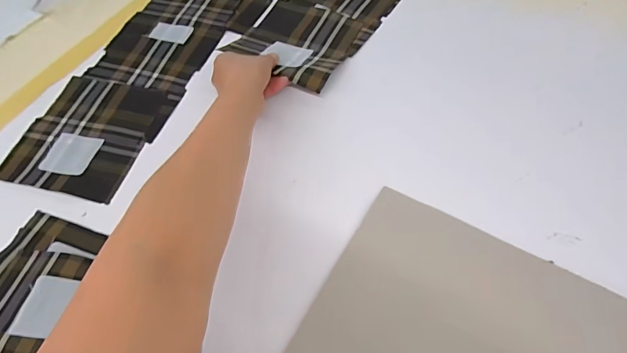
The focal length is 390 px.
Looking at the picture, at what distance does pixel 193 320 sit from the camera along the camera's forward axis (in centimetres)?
24.3

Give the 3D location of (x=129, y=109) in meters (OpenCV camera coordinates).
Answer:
(-0.232, -0.085, 0.485)

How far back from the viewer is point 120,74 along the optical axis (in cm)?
51.9

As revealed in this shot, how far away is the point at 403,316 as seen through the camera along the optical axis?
0.341 m

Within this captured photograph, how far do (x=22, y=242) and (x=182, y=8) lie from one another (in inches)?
15.60

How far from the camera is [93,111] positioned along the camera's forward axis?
0.485m

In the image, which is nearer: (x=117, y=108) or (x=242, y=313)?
(x=242, y=313)

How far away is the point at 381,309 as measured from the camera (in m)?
0.342

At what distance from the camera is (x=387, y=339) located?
330 millimetres

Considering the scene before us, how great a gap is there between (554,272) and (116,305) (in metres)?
0.361

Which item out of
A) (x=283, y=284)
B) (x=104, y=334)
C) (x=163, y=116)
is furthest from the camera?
(x=163, y=116)

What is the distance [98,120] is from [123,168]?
0.288ft

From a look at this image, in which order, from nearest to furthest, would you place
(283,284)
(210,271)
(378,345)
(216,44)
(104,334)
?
1. (104,334)
2. (210,271)
3. (378,345)
4. (283,284)
5. (216,44)

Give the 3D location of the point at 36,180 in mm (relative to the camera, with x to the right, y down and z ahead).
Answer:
(-313, 4, 432)

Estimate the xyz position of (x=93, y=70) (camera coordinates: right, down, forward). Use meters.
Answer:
(-0.302, -0.146, 0.528)

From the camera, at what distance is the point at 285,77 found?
18.75 inches

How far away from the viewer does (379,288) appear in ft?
1.150

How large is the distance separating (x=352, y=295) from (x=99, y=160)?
0.325m

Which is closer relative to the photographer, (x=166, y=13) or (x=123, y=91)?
(x=123, y=91)

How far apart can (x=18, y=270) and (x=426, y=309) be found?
385mm

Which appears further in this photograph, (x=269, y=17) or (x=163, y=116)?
(x=269, y=17)

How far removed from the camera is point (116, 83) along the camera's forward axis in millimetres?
509

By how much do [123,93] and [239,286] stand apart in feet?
1.027
